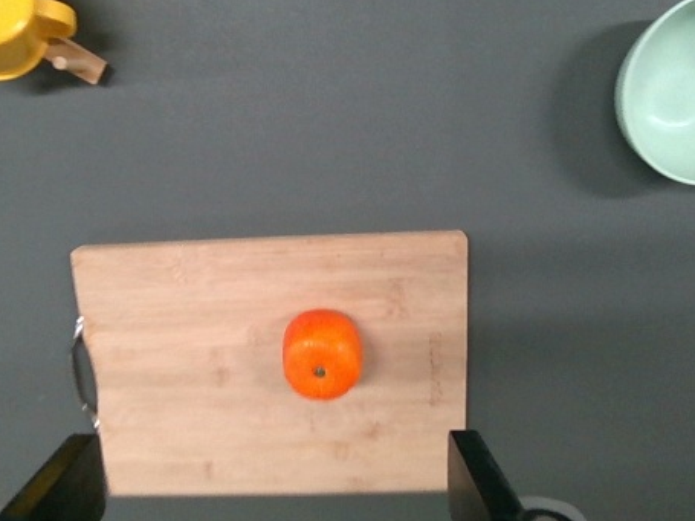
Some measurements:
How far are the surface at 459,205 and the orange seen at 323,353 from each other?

Approx. 16.5 centimeters.

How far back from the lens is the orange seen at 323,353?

Approx. 44.8 centimeters.

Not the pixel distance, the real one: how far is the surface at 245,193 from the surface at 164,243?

Approx. 8.1 centimeters.

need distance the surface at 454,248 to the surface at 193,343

Approx. 23.6 centimeters.

